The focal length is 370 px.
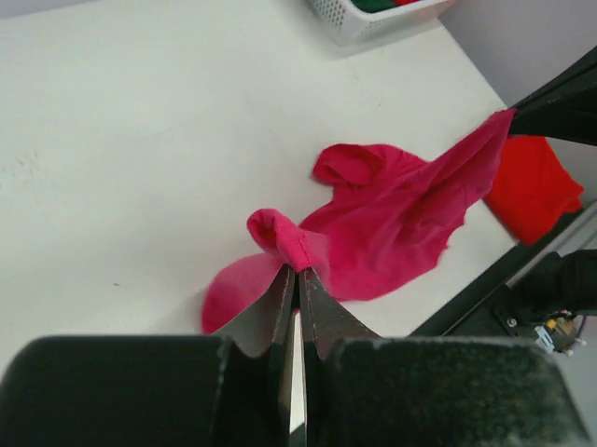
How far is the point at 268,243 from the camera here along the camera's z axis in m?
0.155

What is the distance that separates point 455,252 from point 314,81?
1.245ft

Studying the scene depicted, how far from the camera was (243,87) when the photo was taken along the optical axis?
59.3 centimetres

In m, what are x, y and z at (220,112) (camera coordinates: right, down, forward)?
(-0.123, -0.182, 0.566)

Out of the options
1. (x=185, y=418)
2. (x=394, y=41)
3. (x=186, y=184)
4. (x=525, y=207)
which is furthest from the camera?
(x=394, y=41)

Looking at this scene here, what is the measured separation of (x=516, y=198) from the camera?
0.655 meters

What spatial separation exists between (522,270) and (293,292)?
655 millimetres

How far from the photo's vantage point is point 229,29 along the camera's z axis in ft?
2.044

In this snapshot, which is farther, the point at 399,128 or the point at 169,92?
the point at 399,128

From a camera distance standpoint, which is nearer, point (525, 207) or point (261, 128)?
point (261, 128)

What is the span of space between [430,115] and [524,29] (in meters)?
0.264

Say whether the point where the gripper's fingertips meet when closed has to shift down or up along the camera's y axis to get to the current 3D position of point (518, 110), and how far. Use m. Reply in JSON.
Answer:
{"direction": "up", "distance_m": 0.102}

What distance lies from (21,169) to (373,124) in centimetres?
52.8

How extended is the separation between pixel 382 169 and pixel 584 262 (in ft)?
1.026

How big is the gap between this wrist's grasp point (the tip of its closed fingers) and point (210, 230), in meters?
0.373

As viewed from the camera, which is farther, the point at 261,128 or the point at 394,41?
the point at 394,41

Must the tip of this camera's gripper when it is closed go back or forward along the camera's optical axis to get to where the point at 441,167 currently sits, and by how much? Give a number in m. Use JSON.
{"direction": "forward", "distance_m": 0.136}

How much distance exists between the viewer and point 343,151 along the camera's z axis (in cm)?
58.9

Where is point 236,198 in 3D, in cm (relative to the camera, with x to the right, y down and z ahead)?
(-9.2, -4.4, 52.7)

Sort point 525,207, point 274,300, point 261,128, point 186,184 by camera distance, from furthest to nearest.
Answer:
point 525,207 > point 261,128 > point 186,184 > point 274,300

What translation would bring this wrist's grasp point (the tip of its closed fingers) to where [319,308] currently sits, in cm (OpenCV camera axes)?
(0.7, 0.4, -5.4)

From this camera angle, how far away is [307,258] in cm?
14.3

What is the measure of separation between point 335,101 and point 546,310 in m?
0.481

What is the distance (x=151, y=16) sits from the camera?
0.590 meters

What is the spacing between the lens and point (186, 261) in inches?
18.89

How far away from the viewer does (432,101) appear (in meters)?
0.706

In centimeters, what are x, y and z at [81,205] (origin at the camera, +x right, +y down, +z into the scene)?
(-28.1, -3.1, 46.6)
